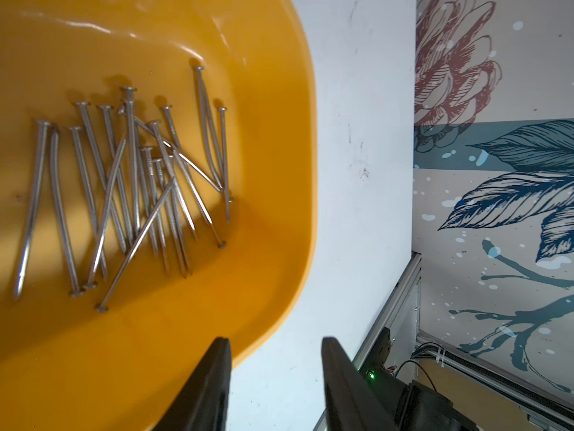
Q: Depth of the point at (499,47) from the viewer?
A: 15.1 inches
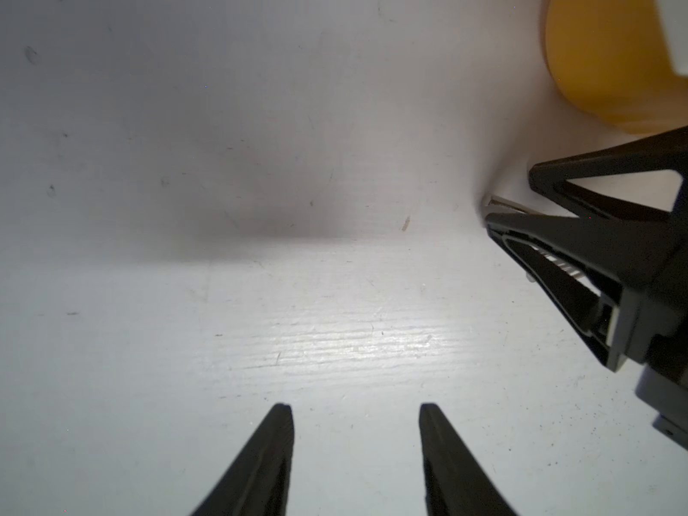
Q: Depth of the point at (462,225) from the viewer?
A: 6.3 inches
